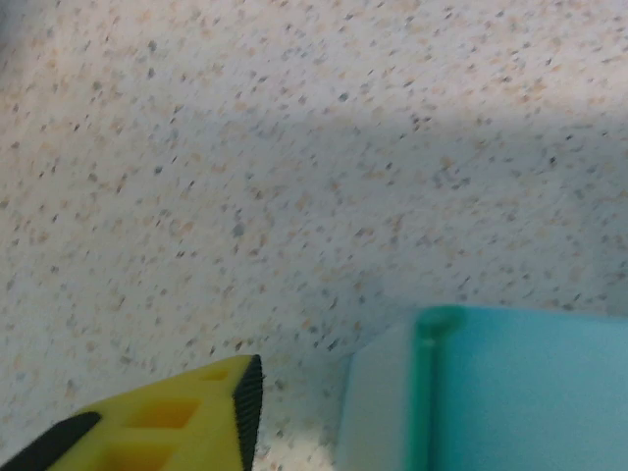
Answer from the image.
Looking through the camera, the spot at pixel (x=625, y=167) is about 13 cm away.
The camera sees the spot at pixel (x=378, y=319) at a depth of 13 cm.
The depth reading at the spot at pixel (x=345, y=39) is 15 cm.
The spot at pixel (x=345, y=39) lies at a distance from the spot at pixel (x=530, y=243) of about 10 cm.
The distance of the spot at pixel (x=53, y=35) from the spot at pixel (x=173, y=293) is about 12 cm.
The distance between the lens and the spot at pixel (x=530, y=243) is 13 cm.
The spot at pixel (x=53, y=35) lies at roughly 16 cm from the camera.
